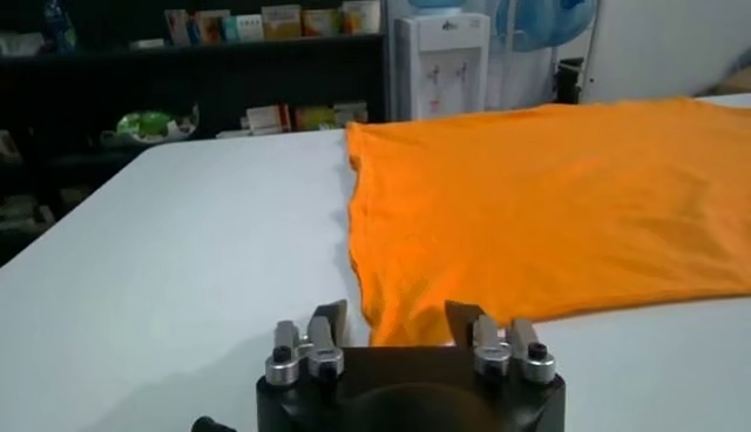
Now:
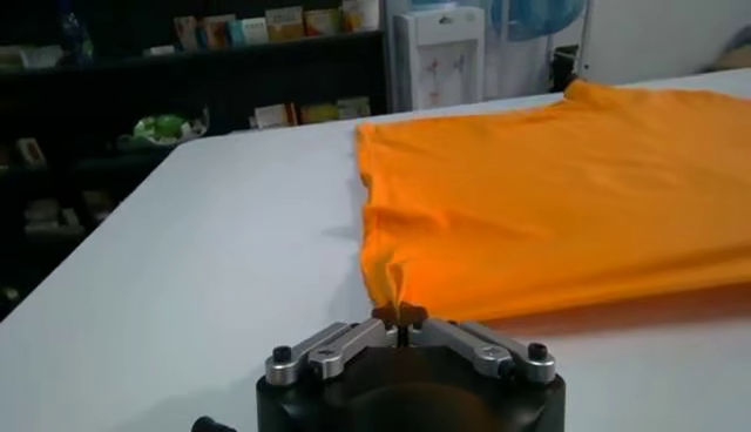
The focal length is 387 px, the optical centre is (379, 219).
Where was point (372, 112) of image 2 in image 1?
[369, 117]
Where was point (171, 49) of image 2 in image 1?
[161, 43]
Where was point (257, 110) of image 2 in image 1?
[249, 111]
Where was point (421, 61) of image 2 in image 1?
[422, 67]
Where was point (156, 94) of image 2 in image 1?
[144, 89]
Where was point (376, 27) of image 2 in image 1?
[376, 30]
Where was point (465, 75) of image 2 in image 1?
[467, 84]
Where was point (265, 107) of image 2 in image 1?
[258, 108]
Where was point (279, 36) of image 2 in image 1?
[275, 35]
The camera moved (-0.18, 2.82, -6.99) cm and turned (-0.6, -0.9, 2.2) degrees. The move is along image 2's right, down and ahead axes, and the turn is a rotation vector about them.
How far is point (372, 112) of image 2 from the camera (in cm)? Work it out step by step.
In image 1: (369, 117)
Lens distortion: small
Corrected for the turn = (369, 117) rotated by (0.6, 0.9, -2.2) degrees = (371, 113)
Parallax in x = 371 - 372 = -1 px, too small to triangulate
Estimated depth ≈ 184.1 cm
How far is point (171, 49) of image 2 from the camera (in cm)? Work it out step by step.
In image 1: (161, 43)
Lens distortion: small
Corrected for the turn = (161, 43) rotated by (0.6, 0.9, -2.2) degrees = (161, 48)
Parallax in x = 161 - 171 = -10 px
Pixels from centre = 161 - 379 = -218 px
Depth = (focal length × move right - pixels from centre × move ahead) / parallax = (387 × (-0.18) - (-218) × (-6.99)) / (-10) = (-69.66 - 1523.82) / (-10) = -1593.48 / (-10) = 159.3 cm
